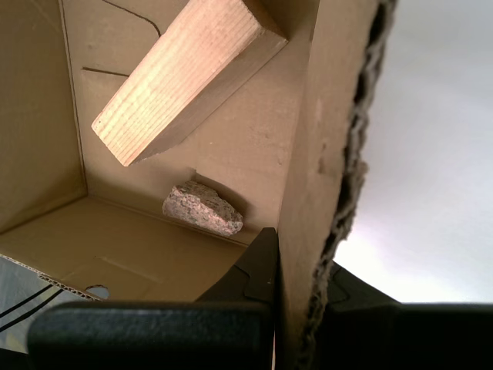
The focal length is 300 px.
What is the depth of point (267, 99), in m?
0.21
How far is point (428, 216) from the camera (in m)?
0.21
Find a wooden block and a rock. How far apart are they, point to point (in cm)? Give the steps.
Wooden block: pixel (219, 42), depth: about 14.9 cm
Rock: pixel (194, 203), depth: about 23.4 cm
Gap across the image: about 9.1 cm
Depth gap = 23.4 - 14.9 = 8.5 cm
Straight-line distance = sqrt(gap across the image^2 + depth gap^2) = sqrt(9.1^2 + 8.5^2) = 12.5 cm
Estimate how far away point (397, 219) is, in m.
0.21
